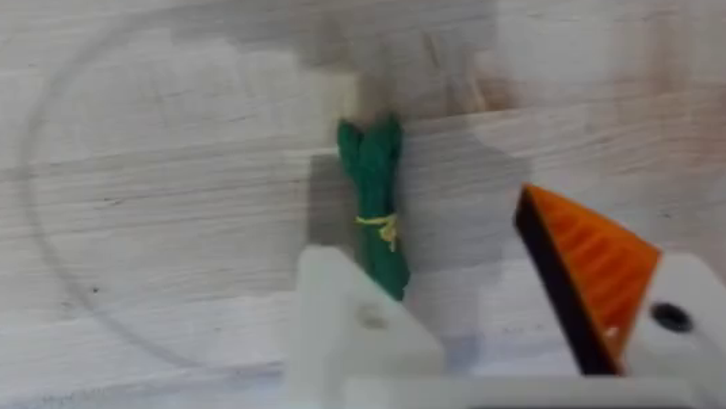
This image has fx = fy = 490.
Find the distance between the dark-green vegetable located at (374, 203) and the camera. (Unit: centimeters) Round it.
26 centimeters.
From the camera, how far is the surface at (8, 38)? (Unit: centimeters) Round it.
Its depth is about 25 centimeters.
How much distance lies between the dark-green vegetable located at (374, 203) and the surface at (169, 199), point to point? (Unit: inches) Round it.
They're about 4 inches apart.
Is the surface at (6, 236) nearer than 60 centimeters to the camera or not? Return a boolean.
true
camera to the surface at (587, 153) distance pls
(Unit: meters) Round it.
Somewhere near 0.28 meters.
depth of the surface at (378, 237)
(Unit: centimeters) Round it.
Close to 26 centimeters.
